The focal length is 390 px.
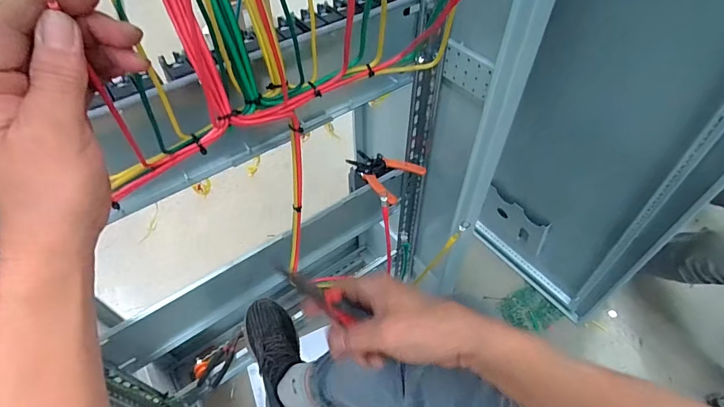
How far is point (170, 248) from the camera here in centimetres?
134.1

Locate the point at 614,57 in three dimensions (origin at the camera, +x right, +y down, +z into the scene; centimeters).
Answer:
(45.7, -26.4, 70.1)

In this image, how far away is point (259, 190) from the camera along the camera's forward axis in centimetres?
141.8

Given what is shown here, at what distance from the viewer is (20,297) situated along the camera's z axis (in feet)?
0.683

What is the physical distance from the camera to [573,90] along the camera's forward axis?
82.2 centimetres

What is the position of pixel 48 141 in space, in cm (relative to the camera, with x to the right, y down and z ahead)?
(-16.4, -3.3, 20.3)

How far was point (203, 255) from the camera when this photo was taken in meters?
1.382

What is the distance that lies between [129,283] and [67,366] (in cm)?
122.9

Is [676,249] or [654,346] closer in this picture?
[676,249]

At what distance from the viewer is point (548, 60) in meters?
0.875

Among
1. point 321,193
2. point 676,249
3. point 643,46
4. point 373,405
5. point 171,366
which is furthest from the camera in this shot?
point 321,193

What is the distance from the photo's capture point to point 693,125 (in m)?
0.530

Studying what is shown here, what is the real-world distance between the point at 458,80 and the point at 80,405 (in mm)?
577

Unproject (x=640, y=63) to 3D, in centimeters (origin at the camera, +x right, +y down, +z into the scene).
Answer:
(46.1, -23.1, 64.1)

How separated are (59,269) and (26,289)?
17mm

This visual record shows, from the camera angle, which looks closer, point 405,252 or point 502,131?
point 502,131

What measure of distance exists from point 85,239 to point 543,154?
3.130 feet

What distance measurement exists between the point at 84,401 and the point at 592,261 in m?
1.009

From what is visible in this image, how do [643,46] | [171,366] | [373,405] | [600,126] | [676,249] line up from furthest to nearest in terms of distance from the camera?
[171,366] → [676,249] → [600,126] → [643,46] → [373,405]

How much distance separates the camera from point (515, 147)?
1041mm

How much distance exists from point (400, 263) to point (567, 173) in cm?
46.8

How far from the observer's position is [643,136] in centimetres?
64.8

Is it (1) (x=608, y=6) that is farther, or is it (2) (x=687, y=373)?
(2) (x=687, y=373)
